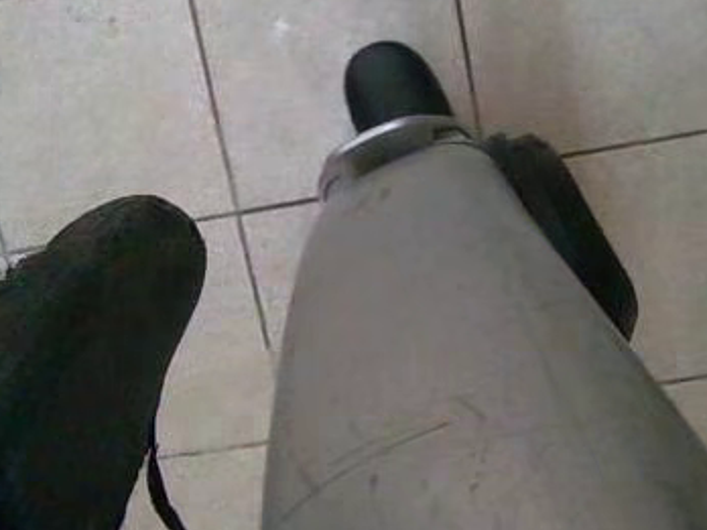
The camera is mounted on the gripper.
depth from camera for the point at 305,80 0.617 m
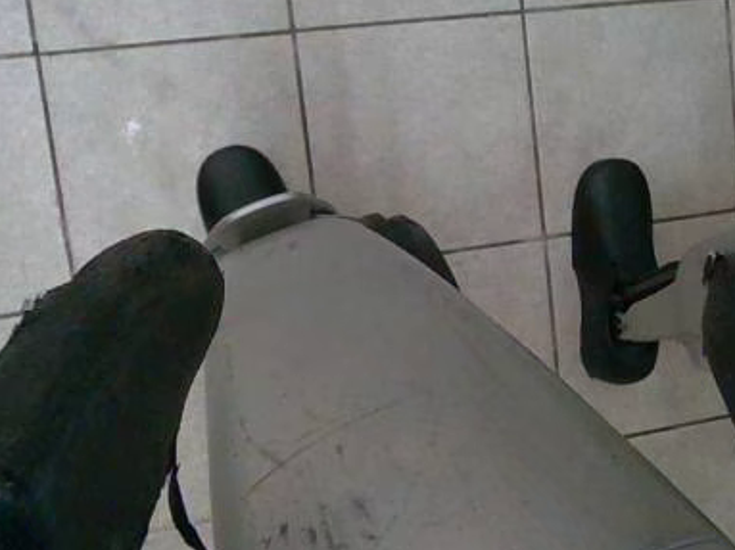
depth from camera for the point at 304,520 0.122 m
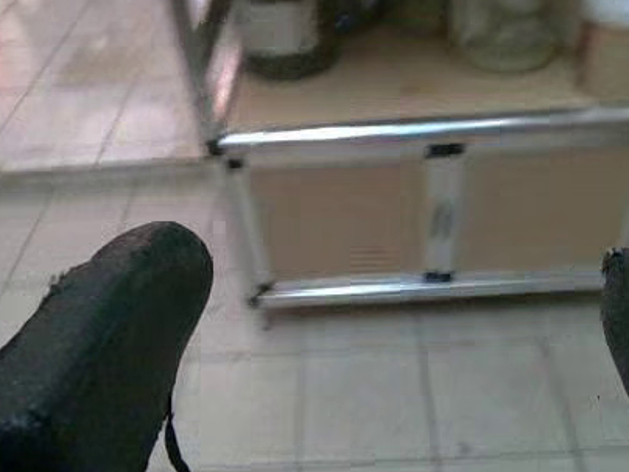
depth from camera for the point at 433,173 0.808 m
